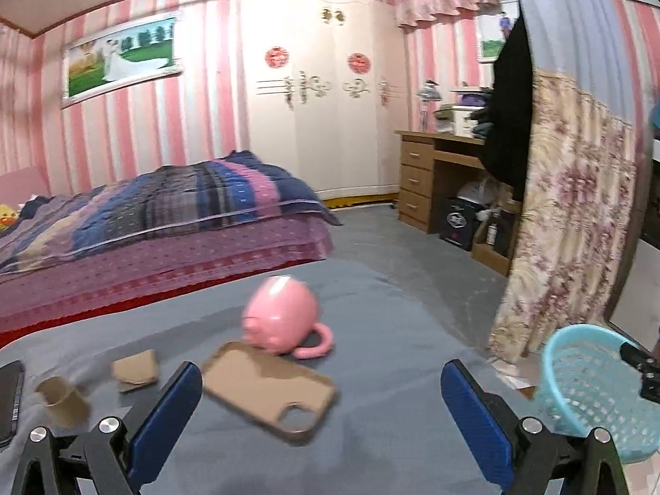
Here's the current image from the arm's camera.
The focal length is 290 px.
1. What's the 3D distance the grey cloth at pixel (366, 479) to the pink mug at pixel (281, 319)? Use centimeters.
I'd say 18.1 cm.
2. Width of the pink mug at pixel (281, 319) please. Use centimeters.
10.5 cm wide.
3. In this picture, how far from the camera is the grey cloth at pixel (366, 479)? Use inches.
I'd estimate 7.7 in.
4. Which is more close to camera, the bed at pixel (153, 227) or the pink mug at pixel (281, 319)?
The pink mug is the nearer one.
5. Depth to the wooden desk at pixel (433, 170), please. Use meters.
Its depth is about 1.805 m.
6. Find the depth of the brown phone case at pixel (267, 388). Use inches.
11.1 in from the camera.
